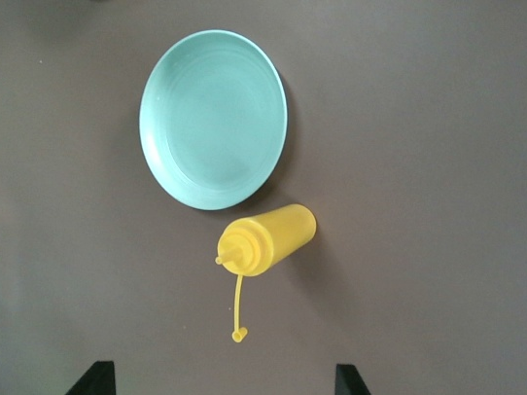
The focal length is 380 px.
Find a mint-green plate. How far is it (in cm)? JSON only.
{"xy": [213, 119], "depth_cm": 45.0}
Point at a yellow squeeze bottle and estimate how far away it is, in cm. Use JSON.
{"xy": [256, 242], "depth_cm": 28.9}
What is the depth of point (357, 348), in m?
0.42
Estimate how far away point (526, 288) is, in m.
0.34
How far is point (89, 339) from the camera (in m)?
0.62
